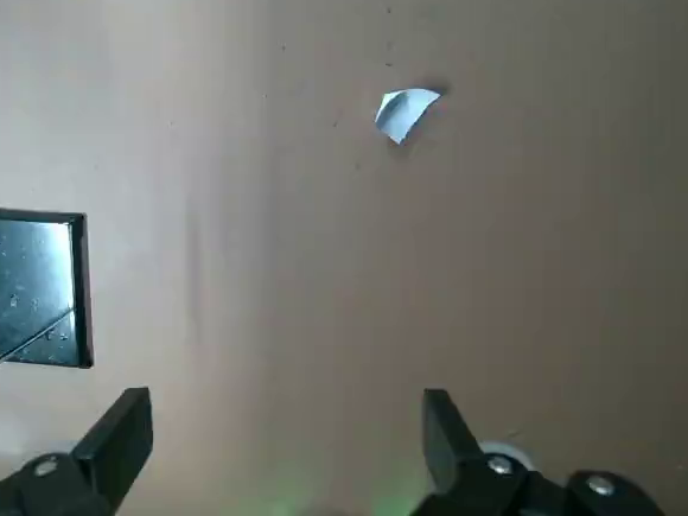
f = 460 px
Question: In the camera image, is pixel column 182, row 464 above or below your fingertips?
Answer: Below.

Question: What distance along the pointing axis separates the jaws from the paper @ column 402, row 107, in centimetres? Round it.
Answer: 38 cm.

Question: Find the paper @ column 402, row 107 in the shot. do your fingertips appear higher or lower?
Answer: Lower.

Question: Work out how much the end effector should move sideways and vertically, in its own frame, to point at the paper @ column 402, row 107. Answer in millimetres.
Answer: 105 mm to the right and 154 mm up.

